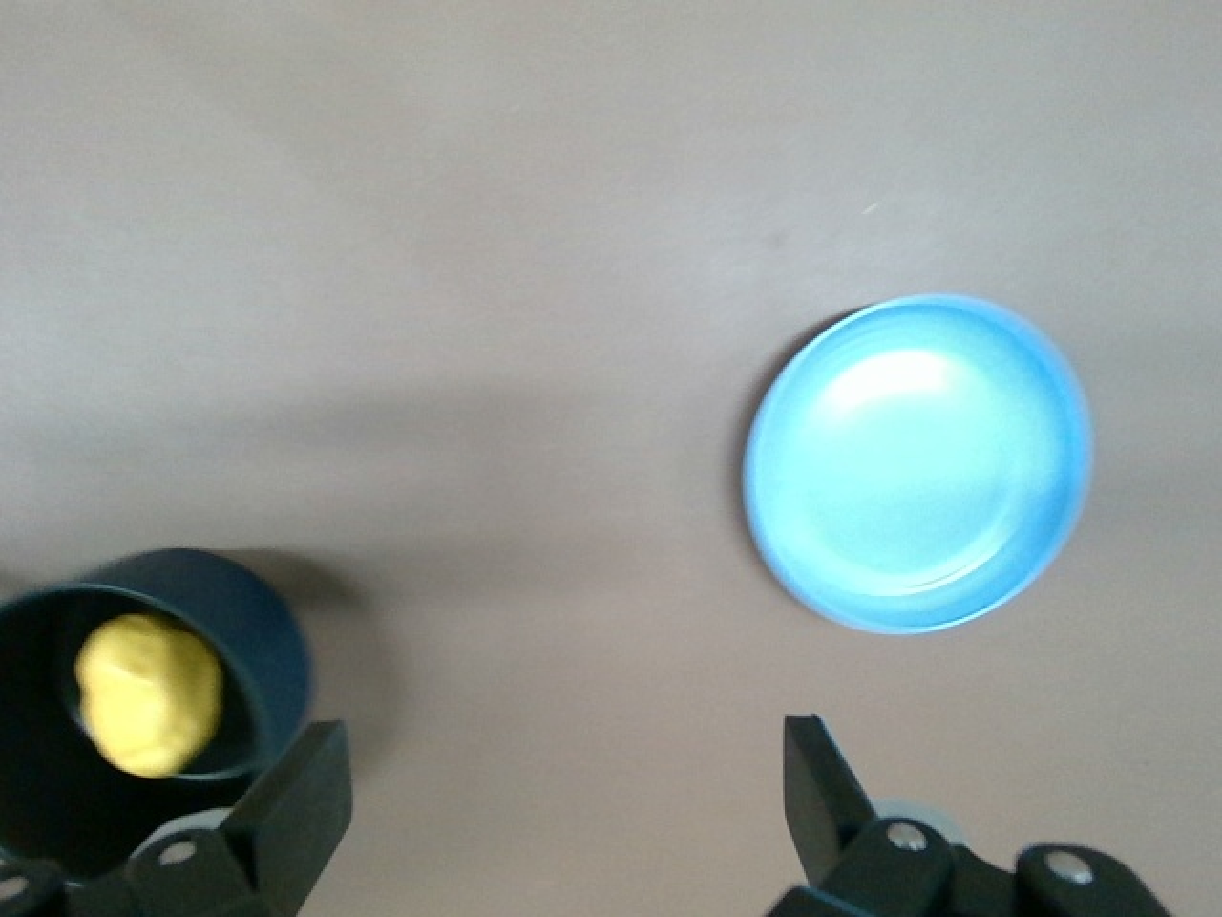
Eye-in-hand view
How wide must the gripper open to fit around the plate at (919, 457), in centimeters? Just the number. 20.1
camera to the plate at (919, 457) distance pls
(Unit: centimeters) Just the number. 44.0
